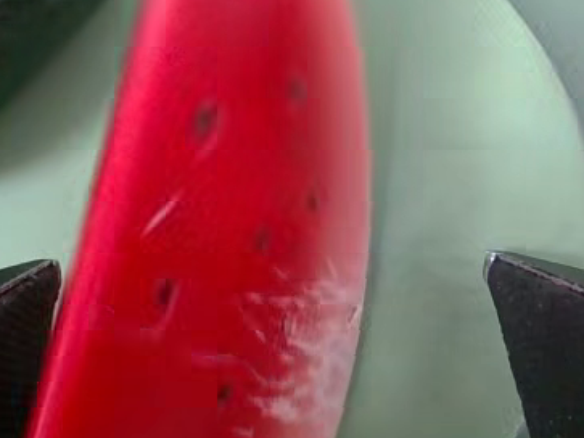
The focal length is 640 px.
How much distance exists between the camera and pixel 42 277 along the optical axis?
0.275 feet

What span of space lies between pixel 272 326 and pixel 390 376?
0.108ft

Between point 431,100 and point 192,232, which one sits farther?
point 431,100

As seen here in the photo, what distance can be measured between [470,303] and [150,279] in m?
0.06

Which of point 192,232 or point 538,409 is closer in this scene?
point 192,232

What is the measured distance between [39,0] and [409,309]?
0.257 feet

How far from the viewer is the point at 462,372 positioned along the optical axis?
0.10 m

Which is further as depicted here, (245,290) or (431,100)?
(431,100)

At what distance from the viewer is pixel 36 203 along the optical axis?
0.362 feet

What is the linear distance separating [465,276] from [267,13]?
54mm

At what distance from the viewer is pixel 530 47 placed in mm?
112

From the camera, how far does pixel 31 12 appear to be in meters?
0.10

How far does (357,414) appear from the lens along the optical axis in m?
0.10

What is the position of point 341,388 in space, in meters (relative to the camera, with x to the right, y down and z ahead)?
(0.007, 0.025, 0.094)

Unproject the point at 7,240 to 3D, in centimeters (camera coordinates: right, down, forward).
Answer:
(-5.2, 0.4, 11.0)

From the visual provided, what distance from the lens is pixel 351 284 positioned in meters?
0.09

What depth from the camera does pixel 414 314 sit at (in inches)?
4.06

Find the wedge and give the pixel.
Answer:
[217, 261]
